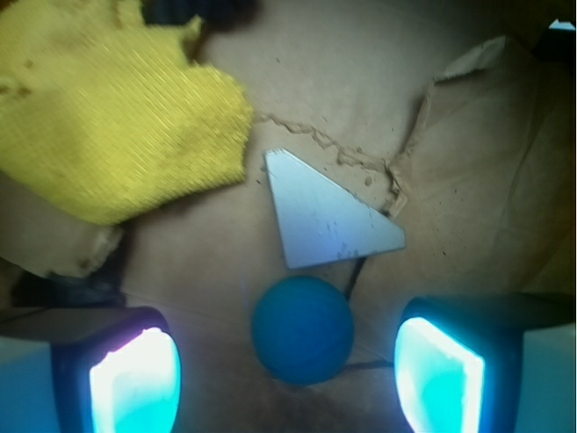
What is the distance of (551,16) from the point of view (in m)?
0.113

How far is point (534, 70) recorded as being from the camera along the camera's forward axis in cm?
11.8

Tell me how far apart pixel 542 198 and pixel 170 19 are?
172 mm

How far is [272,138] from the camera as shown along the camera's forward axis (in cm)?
13.1

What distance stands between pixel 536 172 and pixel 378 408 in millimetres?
126

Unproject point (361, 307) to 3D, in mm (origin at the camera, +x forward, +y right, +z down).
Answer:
(131, 39, 38)

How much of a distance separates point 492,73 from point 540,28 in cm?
3.8

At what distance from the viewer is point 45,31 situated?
0.339 feet

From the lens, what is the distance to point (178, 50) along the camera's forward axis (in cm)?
10.3

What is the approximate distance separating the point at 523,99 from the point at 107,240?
182mm

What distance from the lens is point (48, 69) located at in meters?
0.103

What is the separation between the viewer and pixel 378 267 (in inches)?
5.12

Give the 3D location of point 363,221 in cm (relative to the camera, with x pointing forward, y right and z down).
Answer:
(10.8, 3.3, 0.0)

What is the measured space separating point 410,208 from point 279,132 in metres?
0.067

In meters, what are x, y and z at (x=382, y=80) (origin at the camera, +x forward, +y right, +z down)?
(0.127, 0.047, -0.061)

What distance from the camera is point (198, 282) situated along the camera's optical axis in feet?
0.441

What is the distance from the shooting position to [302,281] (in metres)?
0.121

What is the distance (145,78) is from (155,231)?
0.211 ft
